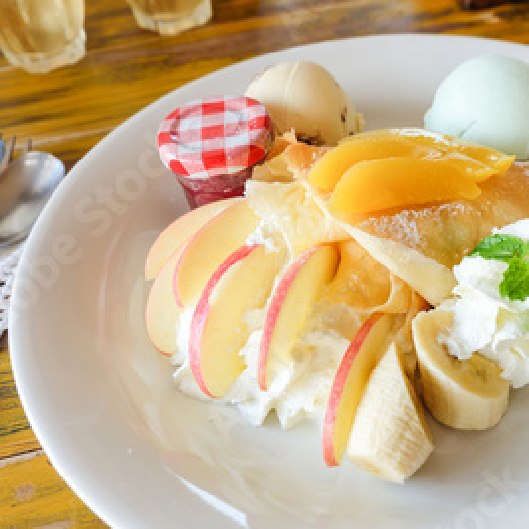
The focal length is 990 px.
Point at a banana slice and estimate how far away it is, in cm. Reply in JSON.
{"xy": [389, 423], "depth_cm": 32.6}
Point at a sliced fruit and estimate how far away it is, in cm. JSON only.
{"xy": [407, 147], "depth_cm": 37.6}
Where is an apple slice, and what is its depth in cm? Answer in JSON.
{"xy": [353, 383], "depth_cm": 33.9}
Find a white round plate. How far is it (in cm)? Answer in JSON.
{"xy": [480, 486], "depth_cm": 33.0}
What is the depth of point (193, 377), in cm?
35.9
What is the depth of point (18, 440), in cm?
36.0
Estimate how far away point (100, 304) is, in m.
0.379
